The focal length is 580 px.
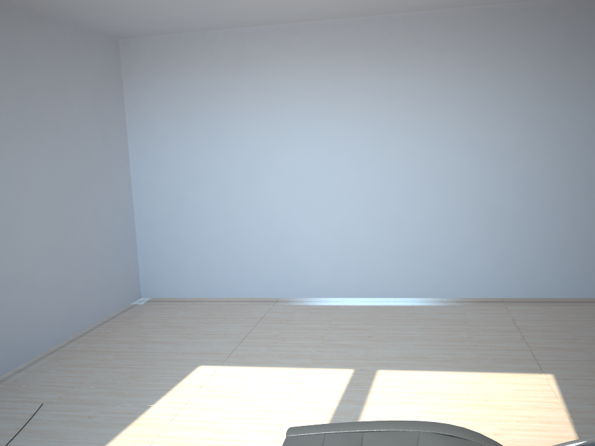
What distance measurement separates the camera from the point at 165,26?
579cm

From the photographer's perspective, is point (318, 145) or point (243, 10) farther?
point (318, 145)

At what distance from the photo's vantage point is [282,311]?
19.5 feet

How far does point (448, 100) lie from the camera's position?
18.7 feet

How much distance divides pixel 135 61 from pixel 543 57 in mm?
4198

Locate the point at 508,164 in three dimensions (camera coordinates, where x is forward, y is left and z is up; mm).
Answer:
(5670, -2088, 575)

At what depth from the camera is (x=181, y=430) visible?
347cm

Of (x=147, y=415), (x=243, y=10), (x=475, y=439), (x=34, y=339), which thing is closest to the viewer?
(x=475, y=439)

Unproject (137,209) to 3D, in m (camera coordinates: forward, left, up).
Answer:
(6.52, 1.80, 0.16)

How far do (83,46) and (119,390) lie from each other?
3.37m

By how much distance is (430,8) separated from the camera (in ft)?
18.2

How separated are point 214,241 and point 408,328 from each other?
240 cm

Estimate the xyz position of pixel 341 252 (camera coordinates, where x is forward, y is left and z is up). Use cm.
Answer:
(612, -47, -31)

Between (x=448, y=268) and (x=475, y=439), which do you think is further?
(x=448, y=268)

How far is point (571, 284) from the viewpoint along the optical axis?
570cm

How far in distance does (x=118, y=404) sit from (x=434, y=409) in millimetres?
2081

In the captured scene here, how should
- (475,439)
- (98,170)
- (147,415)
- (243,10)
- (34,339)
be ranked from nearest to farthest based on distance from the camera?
(475,439)
(147,415)
(34,339)
(243,10)
(98,170)

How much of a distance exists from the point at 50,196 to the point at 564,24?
196 inches

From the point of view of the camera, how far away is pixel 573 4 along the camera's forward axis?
17.6 ft

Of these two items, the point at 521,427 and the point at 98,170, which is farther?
the point at 98,170

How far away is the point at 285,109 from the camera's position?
6.04 metres

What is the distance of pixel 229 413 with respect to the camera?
365cm

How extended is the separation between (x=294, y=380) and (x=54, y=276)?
7.93ft
